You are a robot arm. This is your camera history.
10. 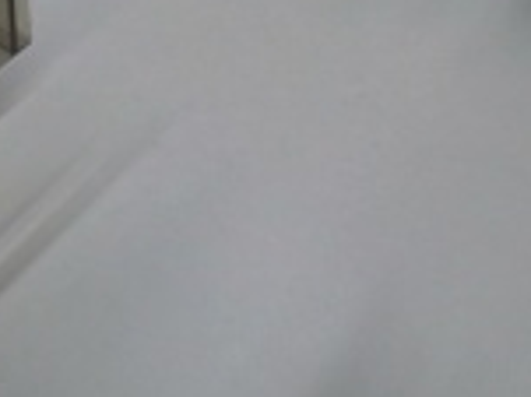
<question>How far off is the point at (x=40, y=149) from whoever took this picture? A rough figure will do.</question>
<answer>approx. 0.23 m</answer>
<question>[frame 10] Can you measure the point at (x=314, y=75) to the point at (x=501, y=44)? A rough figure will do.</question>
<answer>approx. 0.08 m</answer>
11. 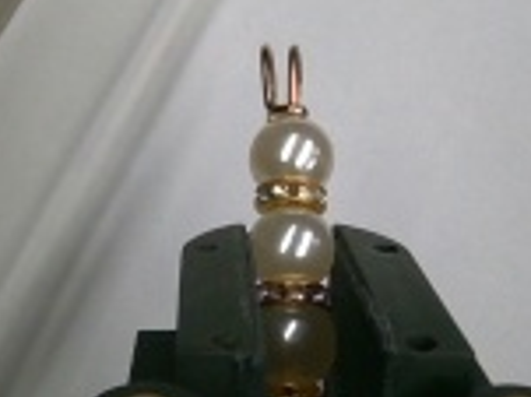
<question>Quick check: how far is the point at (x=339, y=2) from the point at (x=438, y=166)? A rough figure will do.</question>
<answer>approx. 0.05 m</answer>
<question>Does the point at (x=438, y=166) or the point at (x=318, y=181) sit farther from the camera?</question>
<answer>the point at (x=438, y=166)</answer>
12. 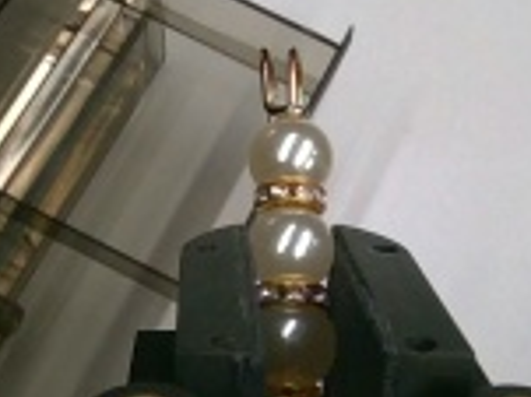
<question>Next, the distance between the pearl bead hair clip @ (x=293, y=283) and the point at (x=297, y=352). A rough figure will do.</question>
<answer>approx. 0.01 m</answer>
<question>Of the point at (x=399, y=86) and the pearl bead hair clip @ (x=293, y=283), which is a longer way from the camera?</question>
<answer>the point at (x=399, y=86)</answer>
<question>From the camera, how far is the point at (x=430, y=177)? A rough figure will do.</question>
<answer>approx. 0.26 m</answer>
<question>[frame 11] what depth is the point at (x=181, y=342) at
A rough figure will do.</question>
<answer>approx. 0.08 m</answer>
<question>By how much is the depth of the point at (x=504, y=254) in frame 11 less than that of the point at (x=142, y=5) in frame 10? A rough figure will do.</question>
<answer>0.09 m</answer>
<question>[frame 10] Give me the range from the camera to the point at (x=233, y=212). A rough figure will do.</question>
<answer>approx. 0.22 m</answer>
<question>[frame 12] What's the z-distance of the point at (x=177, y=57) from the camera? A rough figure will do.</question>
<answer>approx. 0.27 m</answer>
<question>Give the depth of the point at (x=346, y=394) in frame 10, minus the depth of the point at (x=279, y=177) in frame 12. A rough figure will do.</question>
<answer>0.09 m</answer>
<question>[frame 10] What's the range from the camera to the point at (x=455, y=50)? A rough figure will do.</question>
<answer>approx. 0.29 m</answer>
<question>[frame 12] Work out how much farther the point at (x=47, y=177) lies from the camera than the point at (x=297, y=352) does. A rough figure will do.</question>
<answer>approx. 0.13 m</answer>
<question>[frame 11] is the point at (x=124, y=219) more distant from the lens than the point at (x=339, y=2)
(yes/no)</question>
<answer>no</answer>
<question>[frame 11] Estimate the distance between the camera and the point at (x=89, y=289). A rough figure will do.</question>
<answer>approx. 0.16 m</answer>
